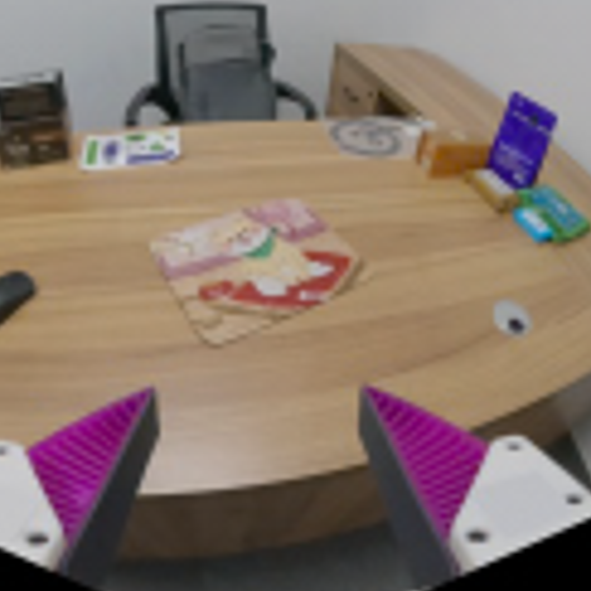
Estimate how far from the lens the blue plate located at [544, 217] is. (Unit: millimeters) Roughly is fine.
I don't see a blue plate.
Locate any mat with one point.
[254, 264]
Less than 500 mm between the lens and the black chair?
No
